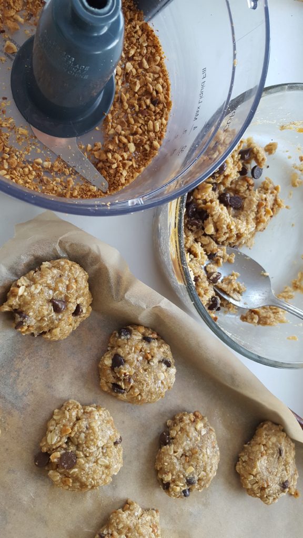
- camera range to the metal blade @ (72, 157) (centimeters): 47.4
